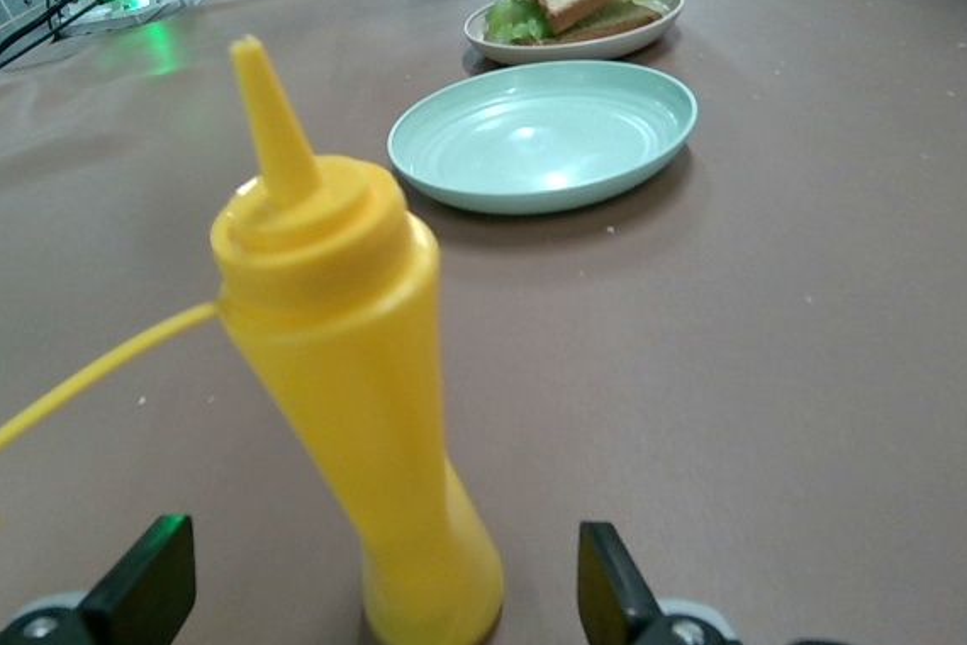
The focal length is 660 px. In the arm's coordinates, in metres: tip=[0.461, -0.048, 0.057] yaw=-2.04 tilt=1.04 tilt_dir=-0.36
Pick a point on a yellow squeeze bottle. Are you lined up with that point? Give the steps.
Yellow squeeze bottle: at (326, 262)
Going straight down, the gripper lands at: (391, 533)
Error right in the image ≈ 0.011 m (measured in the arm's xy plane; from this camera angle, the point appears left of the landing spot)
Error up in the image ≈ -0.010 m (measured in the arm's xy plane; from this camera angle, the point appears above the landing spot)
Image right, in the arm's axes = (cos(yaw), sin(yaw)) = (cos(-2.04), sin(-2.04)) = (-0.452, -0.892)
Image up, in the arm's axes = (-sin(yaw), cos(yaw)) = (0.892, -0.452)
Move = error right · image right + error up · image up = 0.011 · (-0.452, -0.892) + (-0.010) · (0.892, -0.452) = (-0.014, -0.005) m
New position = tip + move = (0.461, -0.048) + (-0.014, -0.005) = (0.447, -0.053) m
Length of the move = √((-0.014)² + (-0.005)²) = 0.015 m
Lined up (within 0.02 m)? 0.015 < 0.02, so yes
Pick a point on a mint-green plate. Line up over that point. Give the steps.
Mint-green plate: at (542, 138)
Going straight down, the gripper lands at: (391, 533)
Error right in the image ≈ 0.080 m
Error up in the image ≈ 0.326 m
Image right, in the arm's axes = (cos(yaw), sin(yaw)) = (cos(-2.04), sin(-2.04)) = (-0.452, -0.892)
Image up, in the arm's axes = (-sin(yaw), cos(yaw)) = (0.892, -0.452)
Move = error right · image right + error up · image up = 0.080 · (-0.452, -0.892) + 0.326 · (0.892, -0.452) = (0.255, -0.219) m
New position = tip + move = (0.461, -0.048) + (0.255, -0.219) = (0.716, -0.267) m
Length of the move = √(0.255² + (-0.219)²) = 0.336 m
Lined up to begin with (within 0.02 m)? 0.336 ≥ 0.02, so no
